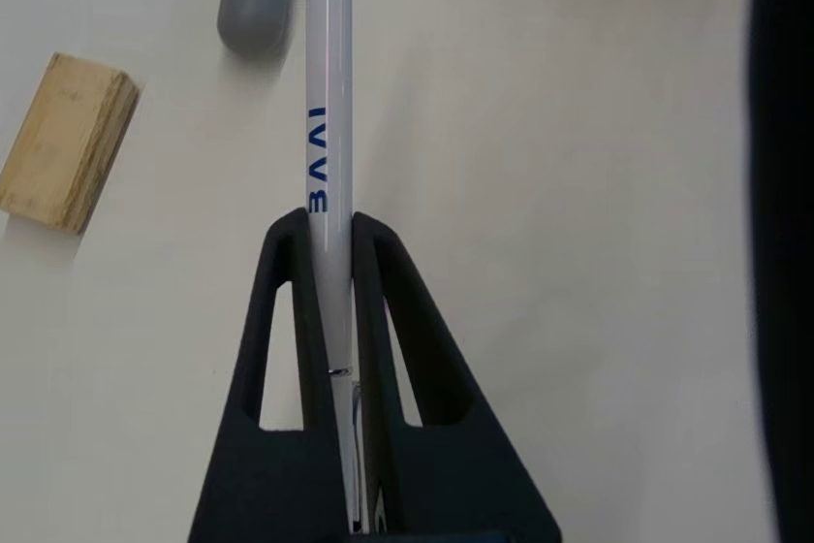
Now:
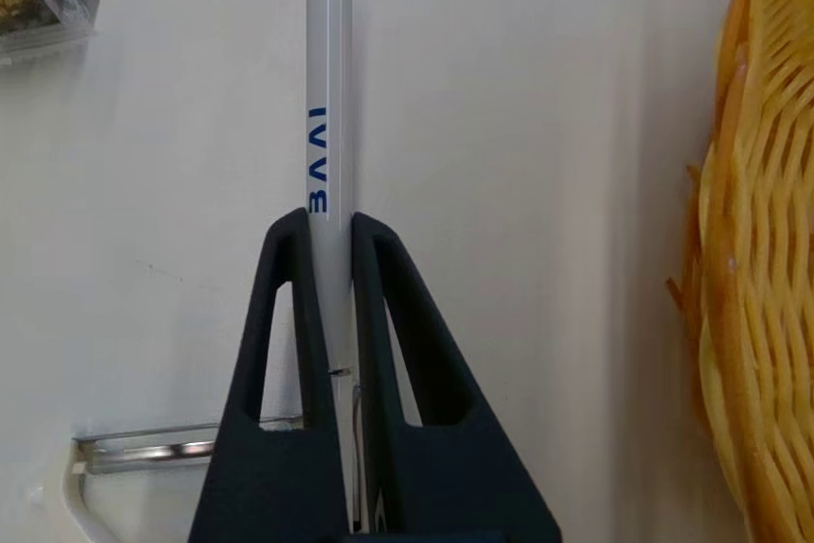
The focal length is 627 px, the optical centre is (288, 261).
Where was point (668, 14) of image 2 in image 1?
out of view
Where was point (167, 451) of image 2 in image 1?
out of view
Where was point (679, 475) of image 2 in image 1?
out of view
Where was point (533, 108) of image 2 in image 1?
out of view
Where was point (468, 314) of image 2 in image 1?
out of view
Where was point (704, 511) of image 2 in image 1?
out of view
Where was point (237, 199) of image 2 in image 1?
out of view
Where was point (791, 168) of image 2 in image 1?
out of view
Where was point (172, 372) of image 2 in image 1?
out of view
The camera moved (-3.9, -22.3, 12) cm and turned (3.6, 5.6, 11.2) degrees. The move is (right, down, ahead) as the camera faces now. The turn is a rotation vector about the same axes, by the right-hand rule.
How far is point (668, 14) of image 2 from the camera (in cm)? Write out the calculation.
Same point in image 1: out of view, so can't triangulate
Estimated depth: about 16.4 cm
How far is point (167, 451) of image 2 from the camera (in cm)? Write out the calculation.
Same point in image 1: out of view, so can't triangulate
Estimated depth: about 14.7 cm
